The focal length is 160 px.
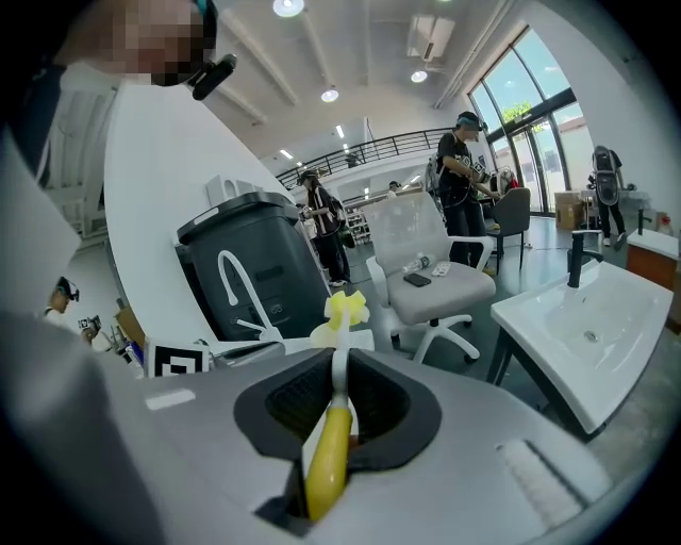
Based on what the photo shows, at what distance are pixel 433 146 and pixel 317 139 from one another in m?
3.885

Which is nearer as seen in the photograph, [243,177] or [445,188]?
[445,188]

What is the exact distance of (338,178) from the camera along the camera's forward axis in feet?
16.679

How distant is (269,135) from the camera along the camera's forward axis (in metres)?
4.288

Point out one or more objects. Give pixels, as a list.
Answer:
- brush handle (331, 459)

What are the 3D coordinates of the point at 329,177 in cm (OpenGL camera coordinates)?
(-47.4, 322.0, -507.9)

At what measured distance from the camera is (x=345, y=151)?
4.811 meters

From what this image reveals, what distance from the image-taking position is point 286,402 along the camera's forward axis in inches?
2.37

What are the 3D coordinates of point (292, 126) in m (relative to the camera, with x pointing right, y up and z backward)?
(-1.681, 4.766, -4.110)

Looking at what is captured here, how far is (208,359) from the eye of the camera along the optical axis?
122 mm

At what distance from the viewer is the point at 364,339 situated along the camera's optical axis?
402 millimetres

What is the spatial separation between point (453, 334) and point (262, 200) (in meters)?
1.055

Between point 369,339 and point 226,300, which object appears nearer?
point 369,339

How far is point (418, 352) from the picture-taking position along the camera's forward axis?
2.353 feet

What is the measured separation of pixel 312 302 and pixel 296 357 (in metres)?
0.639

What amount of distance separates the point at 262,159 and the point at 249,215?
6.236 metres

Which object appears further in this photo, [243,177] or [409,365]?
[243,177]

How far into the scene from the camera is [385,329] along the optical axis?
1.158 meters
